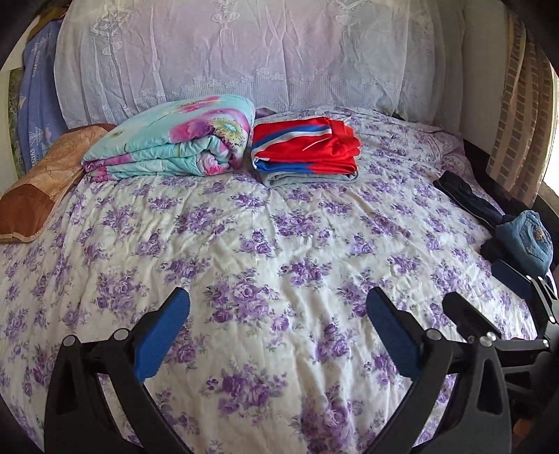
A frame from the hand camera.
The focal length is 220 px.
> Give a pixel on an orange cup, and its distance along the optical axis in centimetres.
I can't see the orange cup here.
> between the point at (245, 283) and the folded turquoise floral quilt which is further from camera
The folded turquoise floral quilt.
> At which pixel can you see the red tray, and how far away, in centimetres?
This image doesn't seem to have a red tray in it.
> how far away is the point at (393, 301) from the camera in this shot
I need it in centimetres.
23.4 cm.
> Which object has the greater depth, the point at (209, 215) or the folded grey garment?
The folded grey garment.
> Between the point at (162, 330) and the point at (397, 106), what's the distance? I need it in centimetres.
98.5 cm.
